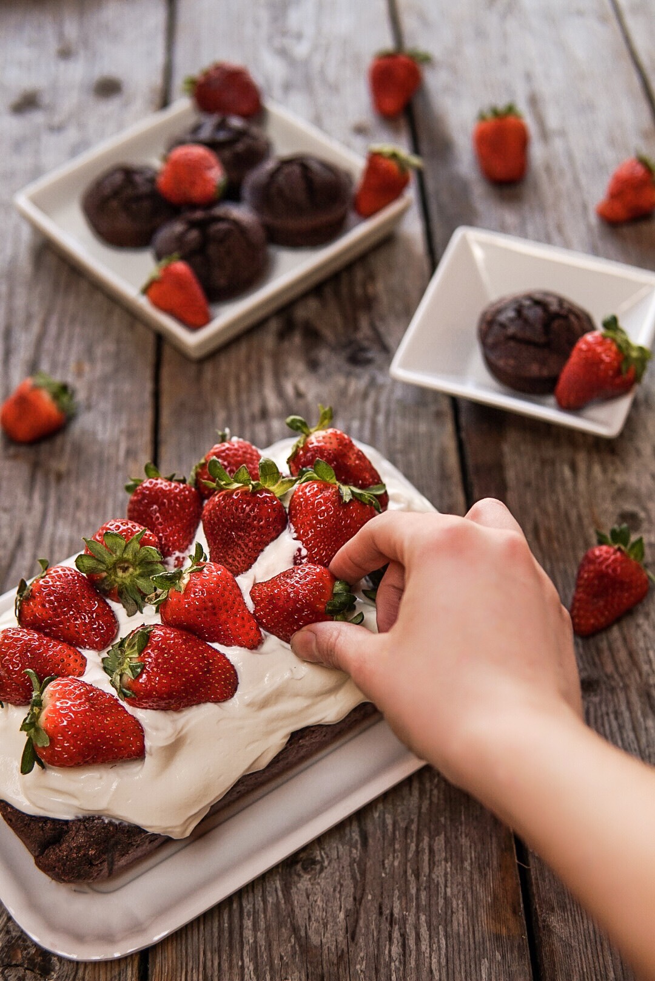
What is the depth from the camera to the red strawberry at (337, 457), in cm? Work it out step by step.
Edges: (318, 407), (388, 504)
Actual size across the view ≈ 5.3 cm
Apparent size = sqrt((388 - 318)^2 + (504 - 407)^2) = 120 px
Focal length ≈ 1640 px
Depth = focal length * actual size / apparent size = 1640 * 5.3 / 120 = 72.4 cm
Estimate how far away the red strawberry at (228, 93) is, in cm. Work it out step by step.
Edges: (184, 84), (260, 94)
Actual size across the view ≈ 4.7 cm
Apparent size = sqrt((260 - 184)^2 + (94 - 84)^2) = 77 px
Depth = focal length * actual size / apparent size = 1640 * 4.7 / 77 = 100.1 cm
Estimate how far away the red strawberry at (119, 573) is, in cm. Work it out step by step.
Edges: (83, 538), (149, 595)
Actual size across the view ≈ 3.7 cm
Apparent size = sqrt((149 - 83)^2 + (595 - 538)^2) = 87 px
Depth = focal length * actual size / apparent size = 1640 * 3.7 / 87 = 69.7 cm
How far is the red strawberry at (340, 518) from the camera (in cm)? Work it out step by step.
Edges: (374, 495), (309, 561)
Actual size across the view ≈ 4.0 cm
Apparent size = sqrt((374 - 309)^2 + (561 - 495)^2) = 93 px
Depth = focal length * actual size / apparent size = 1640 * 4.0 / 93 = 70.5 cm
